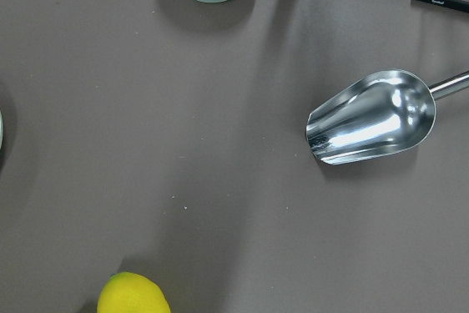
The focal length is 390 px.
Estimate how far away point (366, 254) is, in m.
0.434
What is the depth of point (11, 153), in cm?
46.7
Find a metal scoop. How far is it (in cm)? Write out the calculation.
Position in the image: (382, 116)
Opposite edges: (399, 70), (417, 144)
Size in the image = √((417 − 399)² + (144 − 70)²) = 76 px
Physical size ≈ 8.9 cm
Distance = focal length × physical size ÷ size in the image = 390 × 8.9 ÷ 76 = 45.7 cm
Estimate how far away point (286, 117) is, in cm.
47.9
